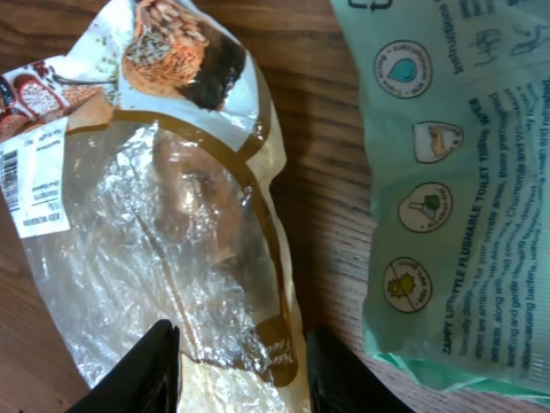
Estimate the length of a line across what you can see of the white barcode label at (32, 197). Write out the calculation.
Real size ≈ 3.9 cm
Opposite edges: (31, 130), (34, 235)
Size in the image = √((34 − 31)² + (235 − 130)²) = 105 px
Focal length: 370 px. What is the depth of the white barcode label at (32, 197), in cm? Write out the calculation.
Depth = focal length × real size ÷ size in the image = 370 × 3.9 ÷ 105 = 13.7 cm
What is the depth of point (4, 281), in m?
0.277
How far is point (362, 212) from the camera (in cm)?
12.1
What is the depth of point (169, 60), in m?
0.110
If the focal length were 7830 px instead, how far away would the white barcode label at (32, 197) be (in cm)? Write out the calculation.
Depth = focal length × real size ÷ size in the image = 7830 × 3.9 ÷ 105 = 290.8 cm
